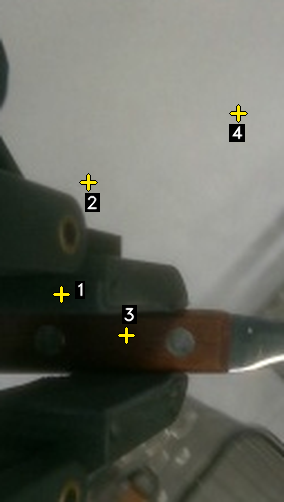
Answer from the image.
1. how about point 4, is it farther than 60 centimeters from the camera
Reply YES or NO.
NO
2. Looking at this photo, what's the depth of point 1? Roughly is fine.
~7 centimeters
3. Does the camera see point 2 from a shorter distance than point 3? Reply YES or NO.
NO
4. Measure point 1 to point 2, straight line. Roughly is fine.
~15 centimeters
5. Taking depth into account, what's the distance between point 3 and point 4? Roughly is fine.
~17 centimeters
